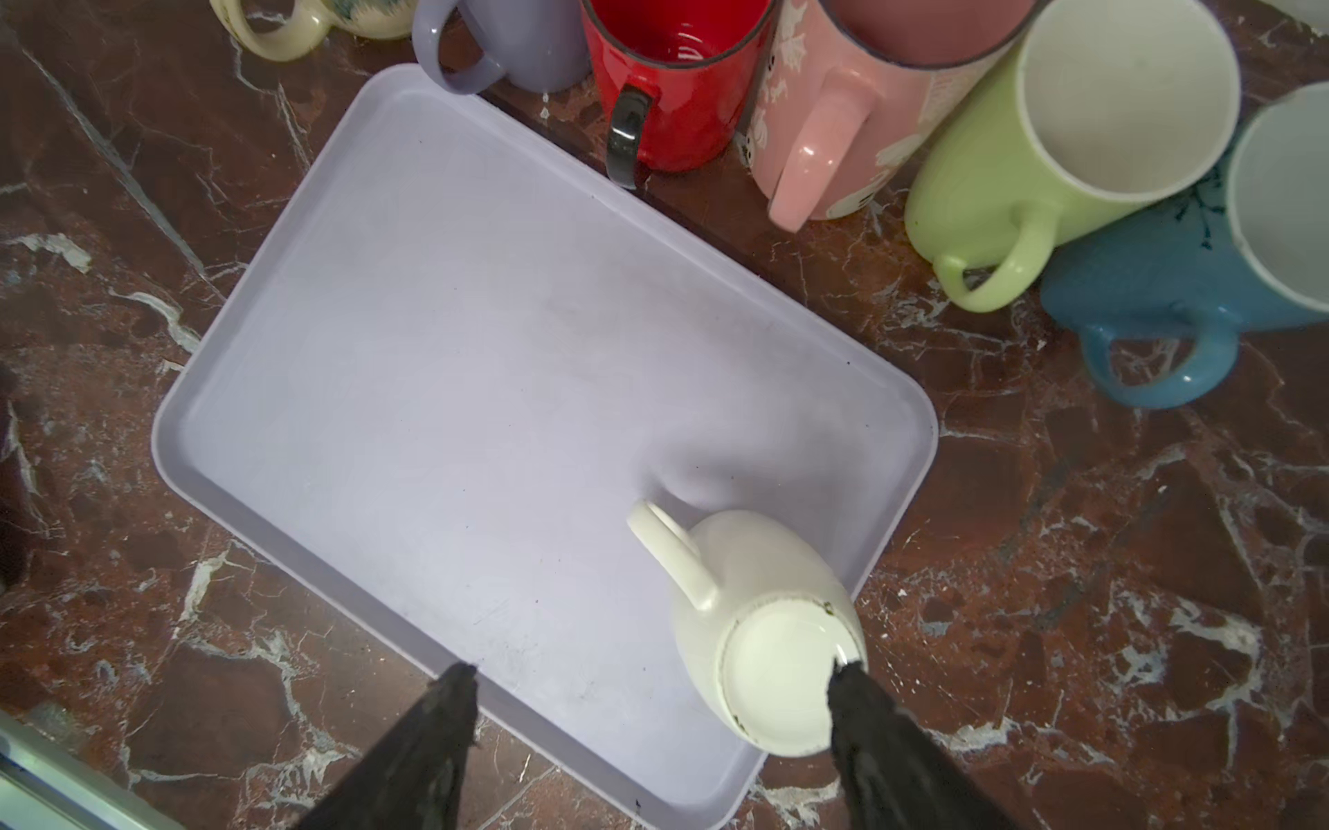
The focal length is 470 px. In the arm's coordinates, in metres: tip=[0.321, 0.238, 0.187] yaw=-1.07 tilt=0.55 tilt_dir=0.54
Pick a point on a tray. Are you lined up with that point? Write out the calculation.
Tray: pixel (482, 358)
Where the gripper would land: (649, 562)
Error right in the picture ≈ -0.098 m
Error up in the picture ≈ 0.099 m
Picture right, in the arm's axes = (cos(yaw), sin(yaw)) = (cos(-1.07), sin(-1.07)) = (0.480, -0.877)
Picture up, in the arm's axes = (-sin(yaw), cos(yaw)) = (0.877, 0.480)
Move = error right × picture right + error up × picture up = -0.098 × (0.480, -0.877) + 0.099 × (0.877, 0.480) = (0.040, 0.133) m
Goal = tip + move = (0.321, 0.238) + (0.040, 0.133) = (0.361, 0.371) m
Distance to move = √(0.040² + 0.133²) = 0.139 m
Lined up (within 0.02 m)? 0.139 ≥ 0.02, so no
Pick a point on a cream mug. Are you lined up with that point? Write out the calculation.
Cream mug: pixel (768, 629)
Where the gripper would land: (649, 562)
Error right in the picture ≈ 0.042 m
Error up in the picture ≈ -0.014 m
Picture right, in the arm's axes = (cos(yaw), sin(yaw)) = (cos(-1.07), sin(-1.07)) = (0.480, -0.877)
Picture up, in the arm's axes = (-sin(yaw), cos(yaw)) = (0.877, 0.480)
Move = error right × picture right + error up × picture up = 0.042 × (0.480, -0.877) + (-0.014) × (0.877, 0.480) = (0.008, -0.044) m
Goal = tip + move = (0.321, 0.238) + (0.008, -0.044) = (0.329, 0.194) m
Distance to move = √(0.008² + (-0.044)²) = 0.045 m
Lined up (within 0.02 m)? 0.045 ≥ 0.02, so no
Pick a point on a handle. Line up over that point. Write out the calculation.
Handle: pixel (666, 540)
Where the gripper would land: (649, 562)
Error right in the picture ≈ 0.008 m
Error up in the picture ≈ 0.010 m
Picture right, in the arm's axes = (cos(yaw), sin(yaw)) = (cos(-1.07), sin(-1.07)) = (0.480, -0.877)
Picture up, in the arm's axes = (-sin(yaw), cos(yaw)) = (0.877, 0.480)
Move = error right × picture right + error up × picture up = 0.008 × (0.480, -0.877) + 0.010 × (0.877, 0.480) = (0.013, -0.002) m
Goal = tip + move = (0.321, 0.238) + (0.013, -0.002) = (0.334, 0.236) m
Distance to move = √(0.013² + (-0.002)²) = 0.013 m
Lined up before moving (within 0.02 m)? 0.013 < 0.02, so yes
